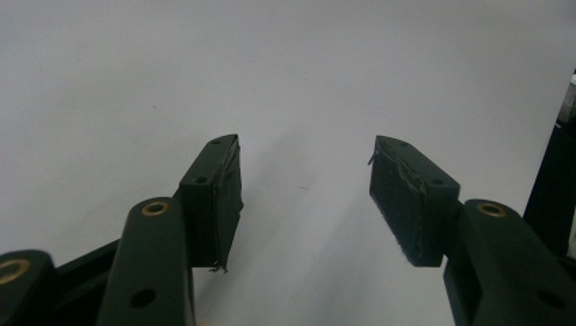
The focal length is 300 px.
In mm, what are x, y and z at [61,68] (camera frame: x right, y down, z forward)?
(-109, -45, 140)

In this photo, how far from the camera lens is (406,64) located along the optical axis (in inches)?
7.74

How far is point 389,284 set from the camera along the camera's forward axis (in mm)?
137

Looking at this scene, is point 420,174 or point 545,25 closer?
point 420,174

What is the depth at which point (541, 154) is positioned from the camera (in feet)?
0.634

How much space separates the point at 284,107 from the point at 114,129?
8.3 cm

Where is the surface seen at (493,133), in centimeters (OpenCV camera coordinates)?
(13.4, -1.9, 19.1)

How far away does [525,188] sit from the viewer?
7.07 inches

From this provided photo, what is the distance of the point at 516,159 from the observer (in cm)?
18.7

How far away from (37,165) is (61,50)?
6.0cm

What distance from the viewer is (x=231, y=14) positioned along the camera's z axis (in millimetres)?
177

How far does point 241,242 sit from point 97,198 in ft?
0.206

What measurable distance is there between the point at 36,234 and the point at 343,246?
126 mm

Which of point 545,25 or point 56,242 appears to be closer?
point 56,242

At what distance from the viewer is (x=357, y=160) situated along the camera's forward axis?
15.9cm

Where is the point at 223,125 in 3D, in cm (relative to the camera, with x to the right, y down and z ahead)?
(-3.3, -1.9, 14.9)

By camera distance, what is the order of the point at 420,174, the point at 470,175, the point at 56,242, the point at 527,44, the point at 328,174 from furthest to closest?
the point at 527,44 > the point at 470,175 > the point at 328,174 > the point at 56,242 > the point at 420,174

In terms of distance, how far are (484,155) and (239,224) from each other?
155 millimetres

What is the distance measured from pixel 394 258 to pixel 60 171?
0.508 feet

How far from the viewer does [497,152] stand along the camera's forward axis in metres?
0.186

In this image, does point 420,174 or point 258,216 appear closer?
point 420,174

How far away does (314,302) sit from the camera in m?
0.127

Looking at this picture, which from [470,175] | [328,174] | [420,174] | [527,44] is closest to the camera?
[420,174]
